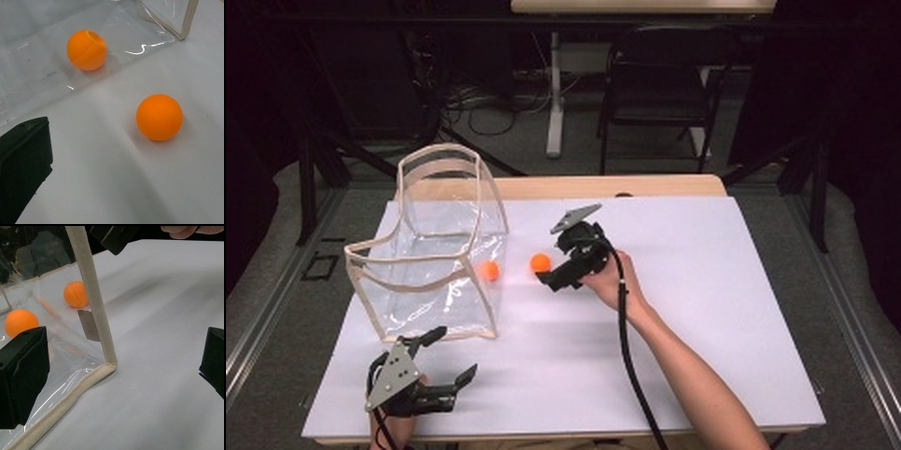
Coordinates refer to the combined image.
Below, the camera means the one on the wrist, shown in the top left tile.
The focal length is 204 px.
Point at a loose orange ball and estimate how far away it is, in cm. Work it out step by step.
Pixel: (160, 117)
Opposite edges: (142, 100), (175, 133)
Size in the image = √((175 − 142)² + (133 − 100)²) = 47 px
Real size ≈ 3.9 cm
Depth = focal length × real size / size in the image = 204 × 3.9 / 47 = 16.9 cm
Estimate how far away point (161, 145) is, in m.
0.185
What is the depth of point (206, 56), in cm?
23.5
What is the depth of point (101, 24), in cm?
25.7
